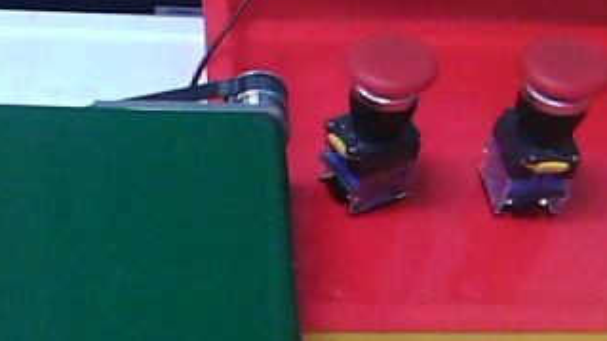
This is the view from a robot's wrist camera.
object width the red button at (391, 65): 35 mm
